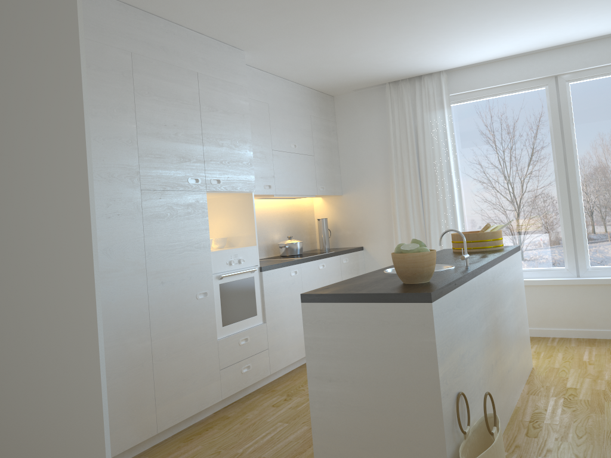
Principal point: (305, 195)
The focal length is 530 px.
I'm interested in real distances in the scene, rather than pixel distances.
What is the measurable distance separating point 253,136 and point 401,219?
76.8 inches

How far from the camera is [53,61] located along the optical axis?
184 centimetres

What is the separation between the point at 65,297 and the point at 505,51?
176 inches

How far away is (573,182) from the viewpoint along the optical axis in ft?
16.2

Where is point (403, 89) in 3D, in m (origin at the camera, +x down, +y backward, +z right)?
(-1.14, -5.64, 1.05)

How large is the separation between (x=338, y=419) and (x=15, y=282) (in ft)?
4.64

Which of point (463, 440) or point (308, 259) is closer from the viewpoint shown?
point (463, 440)

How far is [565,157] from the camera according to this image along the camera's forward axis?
16.5 ft

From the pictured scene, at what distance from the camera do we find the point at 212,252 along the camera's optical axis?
3.74m

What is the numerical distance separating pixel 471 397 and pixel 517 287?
164 cm

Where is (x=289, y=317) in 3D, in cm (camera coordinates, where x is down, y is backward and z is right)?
(104, -449, -13)

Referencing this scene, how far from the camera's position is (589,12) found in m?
4.08

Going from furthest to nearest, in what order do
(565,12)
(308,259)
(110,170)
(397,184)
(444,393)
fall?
(397,184) > (308,259) > (565,12) > (110,170) > (444,393)

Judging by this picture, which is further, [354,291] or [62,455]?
[354,291]

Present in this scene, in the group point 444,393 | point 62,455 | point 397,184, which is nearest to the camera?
point 62,455

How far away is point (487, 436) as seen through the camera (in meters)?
2.41

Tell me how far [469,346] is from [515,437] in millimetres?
813

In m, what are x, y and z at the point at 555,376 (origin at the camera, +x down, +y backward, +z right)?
(1.32, -3.86, 1.83)

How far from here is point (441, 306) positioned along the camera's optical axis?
7.17 feet

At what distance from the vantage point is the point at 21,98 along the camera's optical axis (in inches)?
76.0

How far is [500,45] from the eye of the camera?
186 inches

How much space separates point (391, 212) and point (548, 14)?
8.24 feet

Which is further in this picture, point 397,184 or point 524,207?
point 397,184
